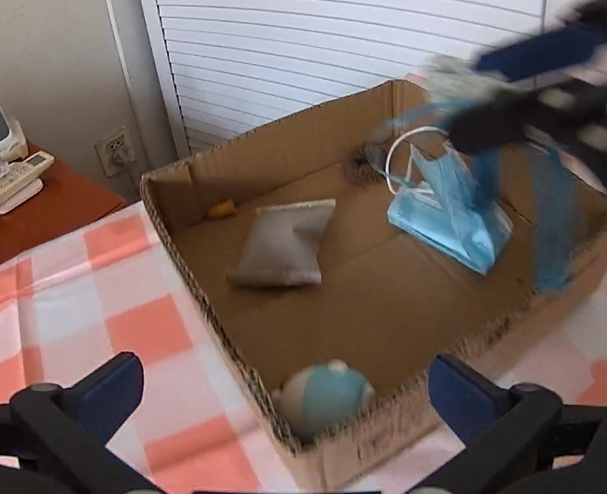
(1) Distance between point (293, 73) and the blue-and-white plush ball at pixel (325, 394) please
Solution: 62.0cm
(2) Of the grey bean bag at pixel (283, 246) and the blue-and-white plush ball at pixel (325, 394), which sits deeper in the scene?
Solution: the grey bean bag
(3) More than 24cm between the camera and the blue face mask at pixel (450, 217)? (yes/no)
Solution: yes
(4) camera to point (469, 255) distance pls
Solution: 31.4cm
